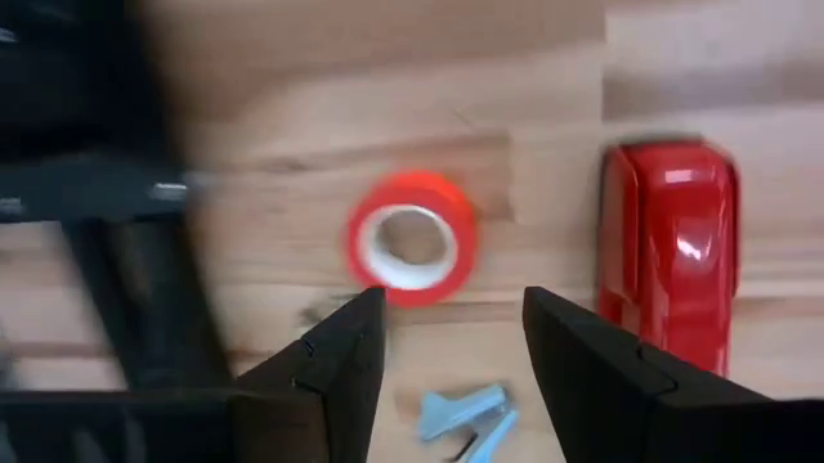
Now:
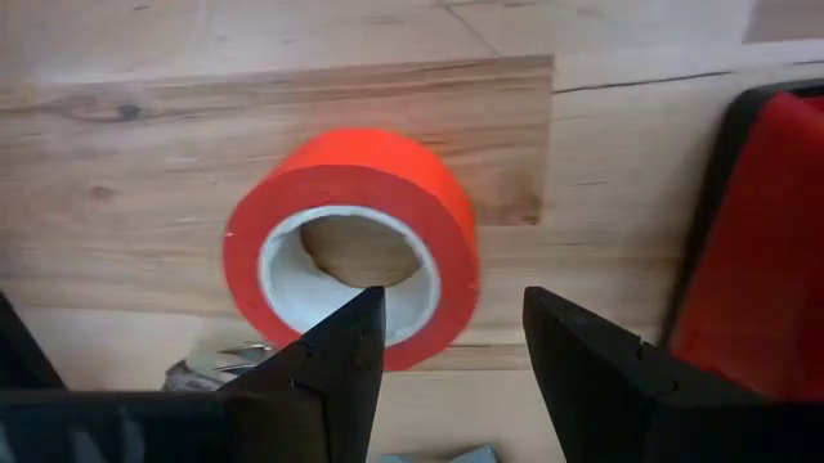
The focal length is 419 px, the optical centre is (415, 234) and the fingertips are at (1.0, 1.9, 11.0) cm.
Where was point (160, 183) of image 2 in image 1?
[310, 204]
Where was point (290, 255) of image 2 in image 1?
[378, 240]
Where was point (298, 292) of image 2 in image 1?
[384, 258]
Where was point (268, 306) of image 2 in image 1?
[366, 268]
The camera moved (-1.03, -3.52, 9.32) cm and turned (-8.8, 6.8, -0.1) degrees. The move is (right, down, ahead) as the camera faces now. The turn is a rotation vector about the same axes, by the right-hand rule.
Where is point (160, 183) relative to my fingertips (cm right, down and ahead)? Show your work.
Match in image 1: (310, 204)
Lens distortion: small
Corrected for the turn = (310, 204) rotated by (8.8, -6.8, 0.1) degrees = (252, 135)
Shift in x = 252 - 160 = 92 px
Pixels from centre = 252 - 415 = -163 px
Depth = (focal length × move right - pixels from centre × move ahead) / shift = (419 × (-1.03) - (-163) × 9.32) / 92 = (-431.57 - (-1519.16)) / 92 = 1087.59 / 92 = 11.8 cm
Right of the camera = (x - centre x) × depth / focal length = (160 - 415) × 11.8 / 419 = -7.2 cm
Down from the camera = (y - centre y) × depth / focal length = (183 - 234) × 11.8 / 419 = -1.4 cm
From the fingertips = (right, down, depth) - fingertips = (-7.2, -1.4, 11.8) - (1.0, 1.9, 11.0) = (-8.2, -3.3, 0.8) cm
Is that point where the fingertips would close? no
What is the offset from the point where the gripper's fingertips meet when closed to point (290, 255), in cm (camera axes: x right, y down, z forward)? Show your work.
Match in image 1: (378, 240)
Lens distortion: small
Corrected for the turn = (378, 240) rotated by (8.8, -6.8, 0.1) degrees = (326, 175)
Shift in y = 175 - 255 = -80 px
Pixels from centre = 175 - 234 = -59 px
Depth = (focal length × move down - pixels from centre × move ahead) / shift = (419 × (-3.52) - (-59) × 9.32) / (-80) = (-1474.88 - (-549.88)) / (-80) = -925 / (-80) = 11.6 cm
Right of the camera = (x - centre x) × depth / focal length = (290 - 415) × 11.6 / 419 = -3.5 cm
Down from the camera = (y - centre y) × depth / focal length = (255 - 234) × 11.6 / 419 = 0.6 cm
From the fingertips = (right, down, depth) - fingertips = (-3.5, 0.6, 11.6) - (1.0, 1.9, 11.0) = (-4.5, -1.3, 0.6) cm
Is that point where the fingertips would close? maybe
